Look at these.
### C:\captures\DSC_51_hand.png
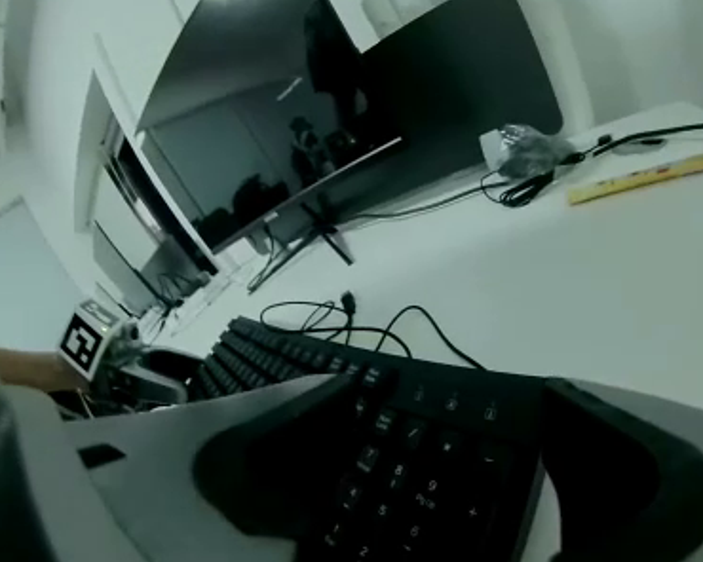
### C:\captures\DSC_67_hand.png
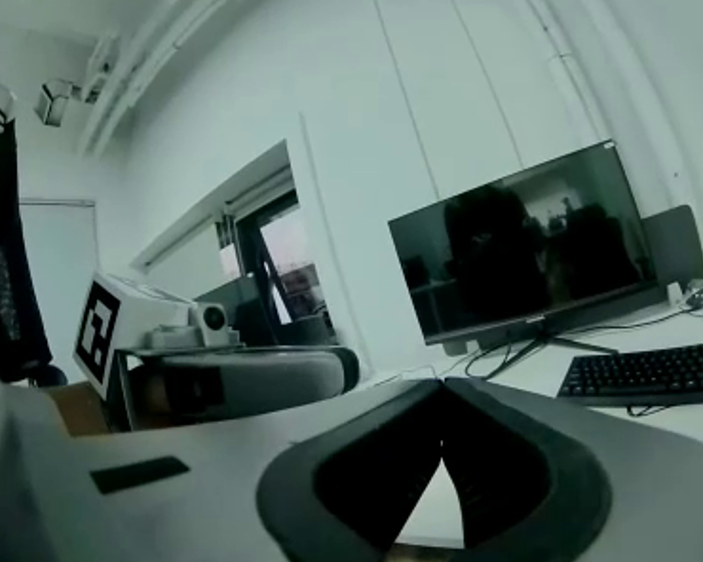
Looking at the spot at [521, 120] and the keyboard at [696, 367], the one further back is the spot at [521, 120].
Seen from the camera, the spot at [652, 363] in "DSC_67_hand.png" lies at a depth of 13 in.
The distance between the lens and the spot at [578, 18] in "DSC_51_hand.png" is 9 in.
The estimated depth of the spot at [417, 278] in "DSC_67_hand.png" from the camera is 31 in.
